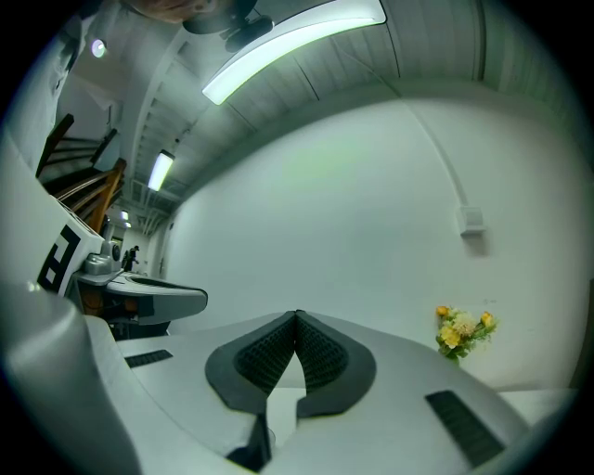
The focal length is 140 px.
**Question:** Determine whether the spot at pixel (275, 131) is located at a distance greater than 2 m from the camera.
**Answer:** no

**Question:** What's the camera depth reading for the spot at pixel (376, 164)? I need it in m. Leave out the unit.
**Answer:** 0.524

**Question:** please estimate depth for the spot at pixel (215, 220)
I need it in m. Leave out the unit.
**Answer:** 1.081

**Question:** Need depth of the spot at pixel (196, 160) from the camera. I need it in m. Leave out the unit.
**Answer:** 1.555

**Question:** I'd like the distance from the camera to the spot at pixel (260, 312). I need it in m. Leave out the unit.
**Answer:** 0.615

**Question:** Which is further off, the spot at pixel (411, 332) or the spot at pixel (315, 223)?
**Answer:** spot at pixel (315, 223)

